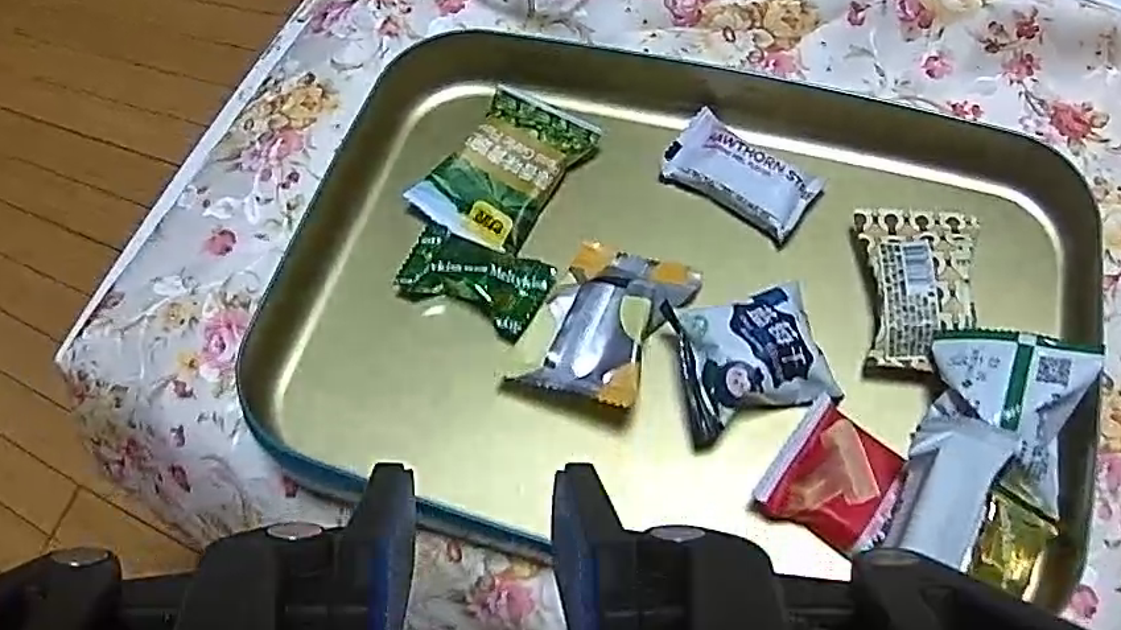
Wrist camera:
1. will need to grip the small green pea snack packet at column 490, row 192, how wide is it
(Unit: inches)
1.7 inches wide.
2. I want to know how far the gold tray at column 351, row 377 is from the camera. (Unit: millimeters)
About 364 millimeters.
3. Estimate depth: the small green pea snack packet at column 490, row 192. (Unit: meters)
0.391 meters, roughly.
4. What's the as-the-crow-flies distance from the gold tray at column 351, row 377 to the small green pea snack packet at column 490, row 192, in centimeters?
I'd say 9.2 centimeters.
